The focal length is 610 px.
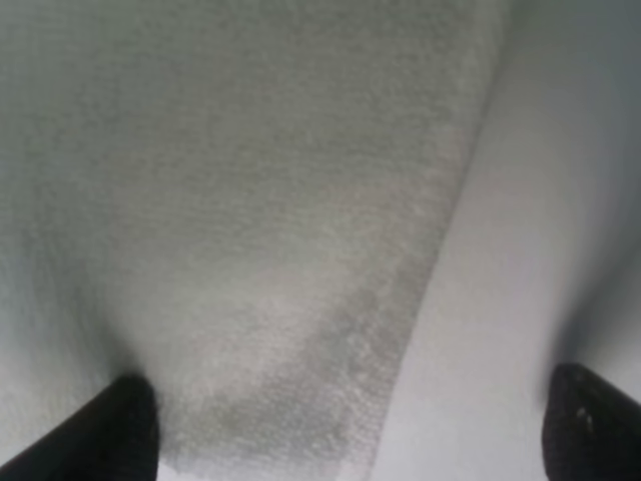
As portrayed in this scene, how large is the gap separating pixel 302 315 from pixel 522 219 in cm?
4.2

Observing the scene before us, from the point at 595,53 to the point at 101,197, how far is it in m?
0.082

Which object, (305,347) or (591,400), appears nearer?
(591,400)

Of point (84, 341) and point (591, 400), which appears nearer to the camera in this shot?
point (591, 400)

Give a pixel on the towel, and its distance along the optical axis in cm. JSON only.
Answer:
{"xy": [251, 200], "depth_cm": 10.3}

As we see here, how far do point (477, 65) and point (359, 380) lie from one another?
6.3 cm

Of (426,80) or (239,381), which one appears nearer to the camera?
(426,80)

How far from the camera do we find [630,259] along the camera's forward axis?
0.352ft

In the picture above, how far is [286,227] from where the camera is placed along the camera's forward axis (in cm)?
10.5

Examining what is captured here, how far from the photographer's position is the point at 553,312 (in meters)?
0.112

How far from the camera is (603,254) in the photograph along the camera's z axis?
0.107 metres

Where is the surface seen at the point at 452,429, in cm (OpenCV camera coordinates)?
(2.7, 3.9, 12.6)

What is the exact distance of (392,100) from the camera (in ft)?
0.313

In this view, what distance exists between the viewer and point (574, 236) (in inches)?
4.15

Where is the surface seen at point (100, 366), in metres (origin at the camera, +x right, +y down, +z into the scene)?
(-0.043, 0.025, 0.120)

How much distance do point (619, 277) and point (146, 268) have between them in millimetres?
84

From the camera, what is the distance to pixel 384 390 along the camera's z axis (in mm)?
121

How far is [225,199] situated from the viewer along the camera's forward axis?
0.104 m
